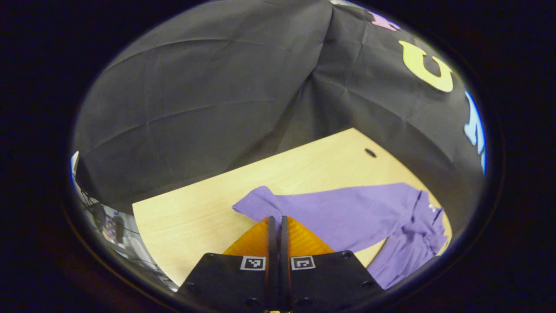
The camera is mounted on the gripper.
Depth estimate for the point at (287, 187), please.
23.2 centimeters.
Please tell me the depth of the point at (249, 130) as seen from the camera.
79.3 centimeters.
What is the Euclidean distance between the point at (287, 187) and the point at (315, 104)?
78.9 centimeters.
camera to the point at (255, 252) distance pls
7.4 centimeters.
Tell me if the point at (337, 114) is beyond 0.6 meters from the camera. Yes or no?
Yes.
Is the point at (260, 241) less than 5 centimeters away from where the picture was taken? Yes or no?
No.
